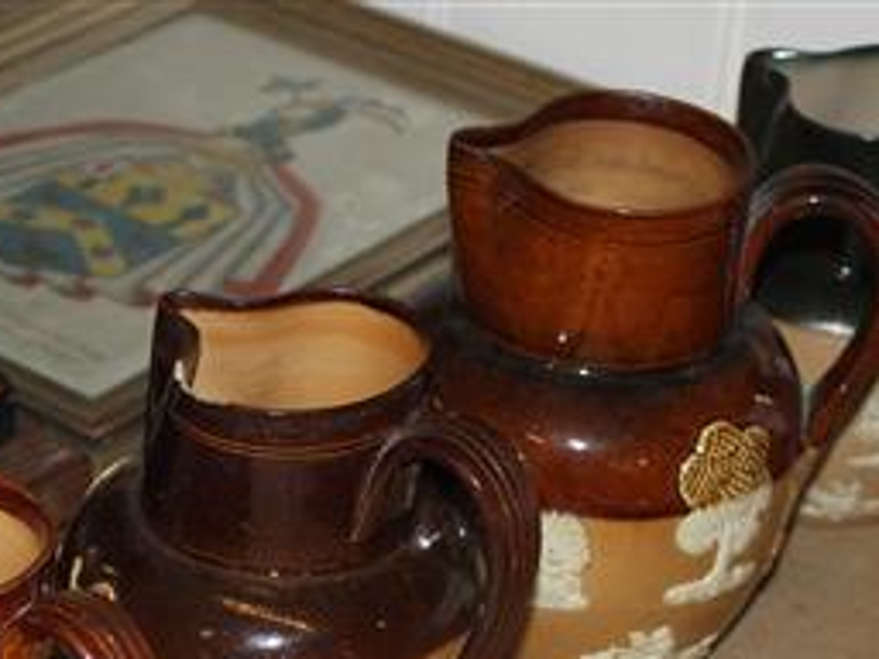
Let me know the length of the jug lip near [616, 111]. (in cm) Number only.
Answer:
9.8
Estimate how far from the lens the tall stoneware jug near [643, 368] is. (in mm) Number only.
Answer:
1339
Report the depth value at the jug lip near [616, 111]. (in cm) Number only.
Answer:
137.6
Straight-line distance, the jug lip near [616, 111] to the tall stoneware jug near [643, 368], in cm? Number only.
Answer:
9.4
